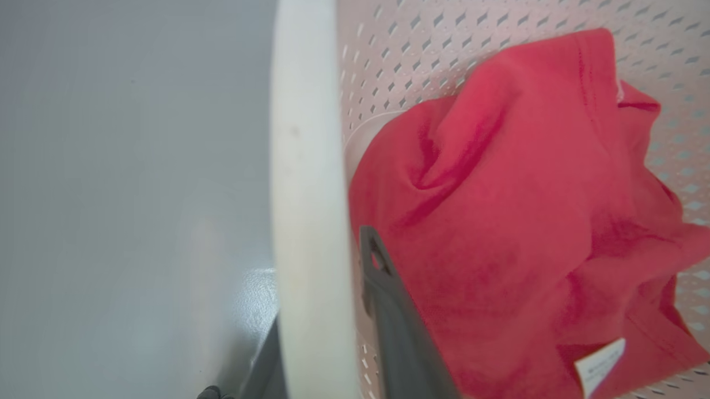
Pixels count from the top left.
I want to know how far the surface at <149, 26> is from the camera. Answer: 0.382 m
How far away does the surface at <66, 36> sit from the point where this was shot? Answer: 0.364 m
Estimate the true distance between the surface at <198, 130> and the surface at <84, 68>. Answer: 0.179 m
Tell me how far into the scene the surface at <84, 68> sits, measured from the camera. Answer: 0.363 m
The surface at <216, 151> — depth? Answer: 0.363 m
